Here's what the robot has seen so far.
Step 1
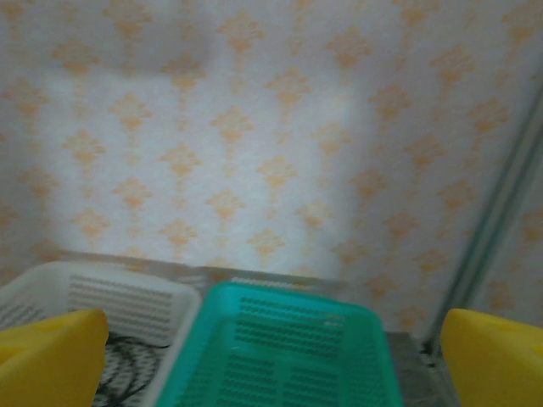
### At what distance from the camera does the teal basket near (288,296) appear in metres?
0.518 meters

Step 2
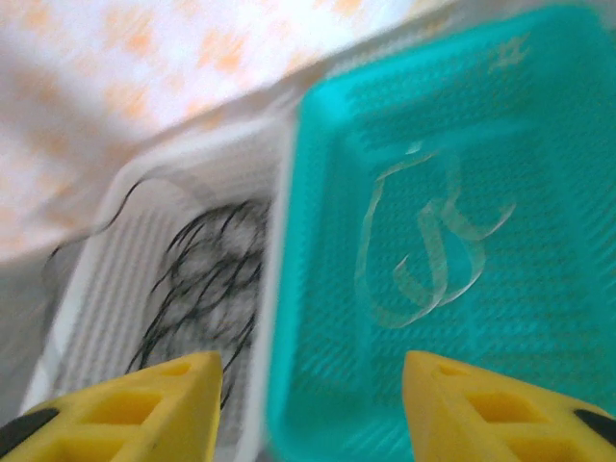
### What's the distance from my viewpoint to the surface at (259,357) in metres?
0.271 meters

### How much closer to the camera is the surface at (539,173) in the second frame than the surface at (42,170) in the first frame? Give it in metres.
0.143 meters

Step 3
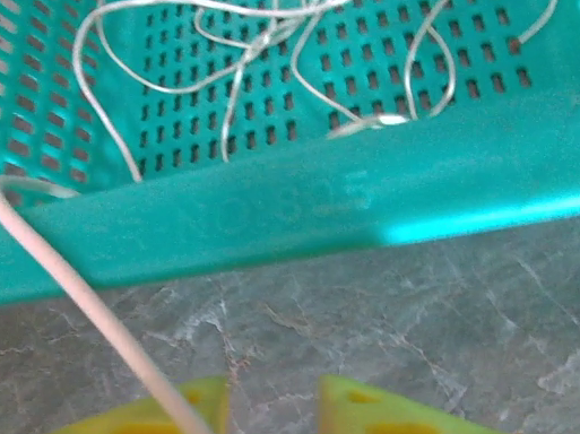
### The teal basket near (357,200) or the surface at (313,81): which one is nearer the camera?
the teal basket near (357,200)

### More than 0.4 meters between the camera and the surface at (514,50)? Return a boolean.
false

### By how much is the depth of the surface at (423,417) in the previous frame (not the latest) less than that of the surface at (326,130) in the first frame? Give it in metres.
0.398 meters

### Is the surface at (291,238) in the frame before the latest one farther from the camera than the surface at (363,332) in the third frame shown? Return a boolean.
true

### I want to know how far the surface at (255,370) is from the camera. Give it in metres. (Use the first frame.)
0.503 meters

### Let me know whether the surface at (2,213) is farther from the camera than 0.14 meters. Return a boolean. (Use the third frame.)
false

